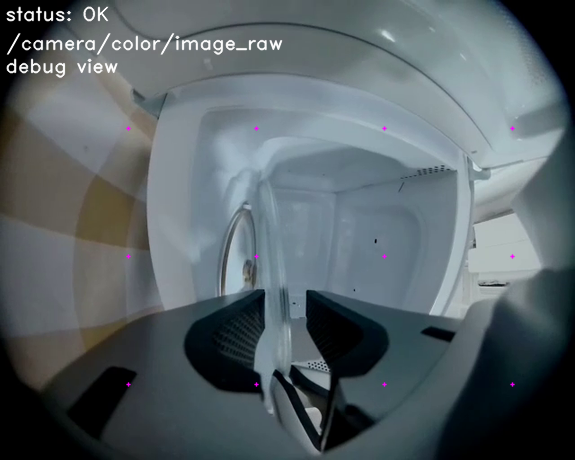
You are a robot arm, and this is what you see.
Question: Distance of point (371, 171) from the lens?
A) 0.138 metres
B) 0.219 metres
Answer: A) 0.138 metres

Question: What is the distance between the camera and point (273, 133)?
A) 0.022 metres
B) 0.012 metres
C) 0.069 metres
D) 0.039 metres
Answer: C) 0.069 metres

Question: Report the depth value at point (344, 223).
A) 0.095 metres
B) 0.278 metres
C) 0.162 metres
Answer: B) 0.278 metres

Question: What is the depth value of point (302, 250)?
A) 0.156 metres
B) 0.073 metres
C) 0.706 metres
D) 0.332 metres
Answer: D) 0.332 metres

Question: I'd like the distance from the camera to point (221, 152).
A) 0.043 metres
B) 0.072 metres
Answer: B) 0.072 metres

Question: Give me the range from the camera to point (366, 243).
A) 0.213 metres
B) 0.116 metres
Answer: A) 0.213 metres

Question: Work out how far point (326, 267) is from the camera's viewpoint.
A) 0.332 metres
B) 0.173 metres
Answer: A) 0.332 metres

